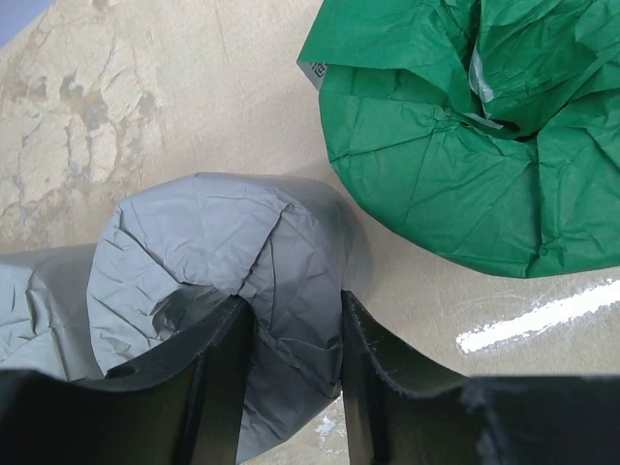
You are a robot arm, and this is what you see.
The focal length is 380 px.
range to the grey roll at x=194, y=242 (inches) = 5.0
range to the spot at x=426, y=129 (inches) = 4.2
range to the spot at x=185, y=223 (inches) = 5.0
range to the spot at x=300, y=439 (inches) = 9.8
range to the spot at x=297, y=335 (inches) = 4.9
range to the spot at x=170, y=176 (inches) = 10.2
the spot at x=15, y=176 depth estimate (inches) = 11.7
the spot at x=365, y=18 depth (inches) = 4.1
